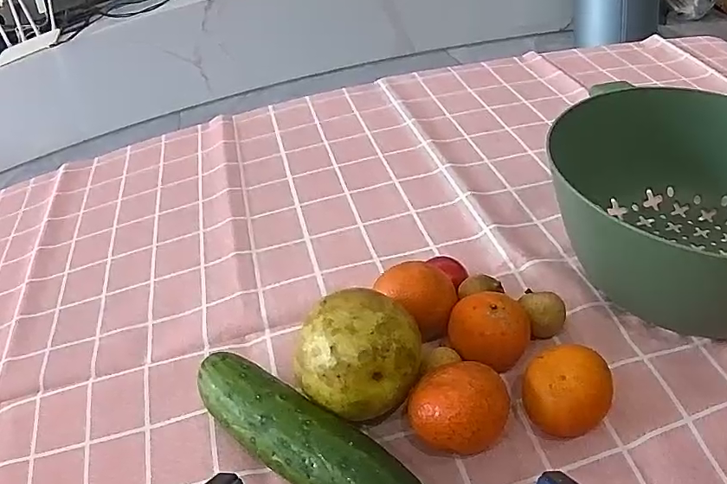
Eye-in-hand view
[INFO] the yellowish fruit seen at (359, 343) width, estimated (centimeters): 5.8
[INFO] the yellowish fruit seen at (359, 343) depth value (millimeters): 288
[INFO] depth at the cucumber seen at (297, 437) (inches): 11.0
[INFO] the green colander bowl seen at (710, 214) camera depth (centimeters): 41.2
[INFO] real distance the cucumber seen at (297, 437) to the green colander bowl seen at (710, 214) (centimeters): 32.5
